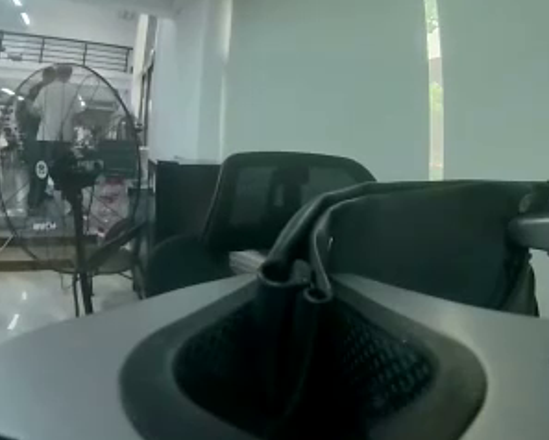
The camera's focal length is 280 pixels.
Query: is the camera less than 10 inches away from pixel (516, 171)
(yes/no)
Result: No
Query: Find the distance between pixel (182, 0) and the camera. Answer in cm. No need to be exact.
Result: 240
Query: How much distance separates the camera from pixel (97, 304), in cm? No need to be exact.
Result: 198
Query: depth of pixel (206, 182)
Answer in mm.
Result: 1449
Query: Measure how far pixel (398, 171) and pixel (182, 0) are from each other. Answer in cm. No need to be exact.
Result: 301
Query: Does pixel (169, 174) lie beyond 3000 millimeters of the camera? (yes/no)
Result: No
